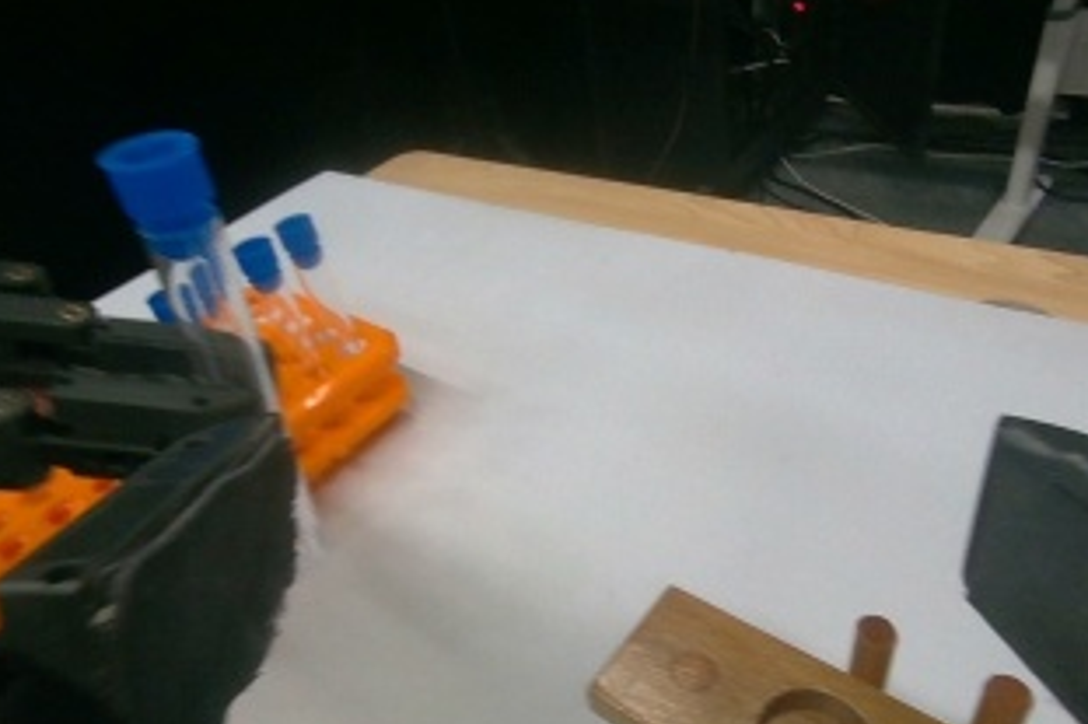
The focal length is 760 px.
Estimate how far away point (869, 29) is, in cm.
172.6
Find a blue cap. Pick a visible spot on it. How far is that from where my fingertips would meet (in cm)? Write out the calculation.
Where the fingertips would meet: at (611, 452), depth ~ 11.2 cm
Blue cap: at (152, 166), depth ~ 12.7 cm
Forward = object depth - fingertip depth = 12.7 - 11.2 = 1.5 cm
Right of the fingertips ~ -7.6 cm
Down from the fingertips ~ -4.7 cm
Total distance = sqrt(forward**2 + right**2 + down**2) = sqrt(1.5**2 + (-7.6)**2 + (-4.7)**2) = 9.1 cm
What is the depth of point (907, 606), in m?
0.26
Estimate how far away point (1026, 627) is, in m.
0.08
